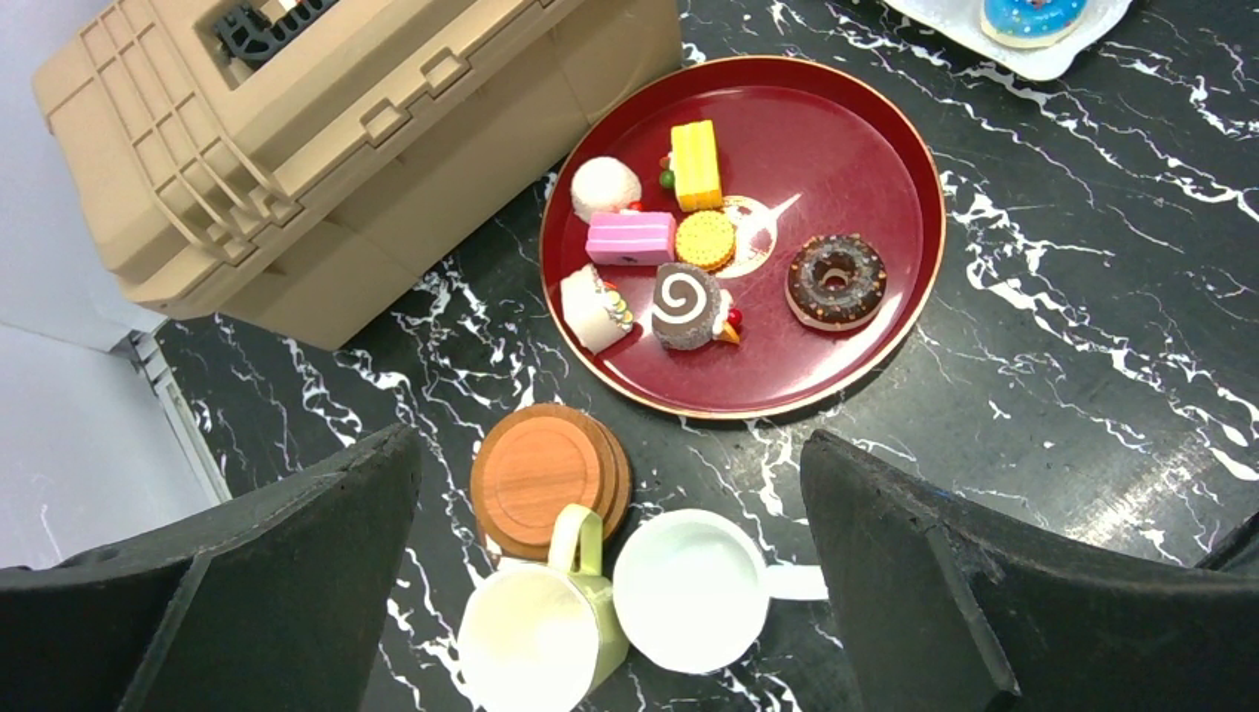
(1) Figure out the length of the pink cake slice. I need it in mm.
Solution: Roughly 67 millimetres.
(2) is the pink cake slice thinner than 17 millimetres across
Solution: No.
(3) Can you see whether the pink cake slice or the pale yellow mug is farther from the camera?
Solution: The pink cake slice.
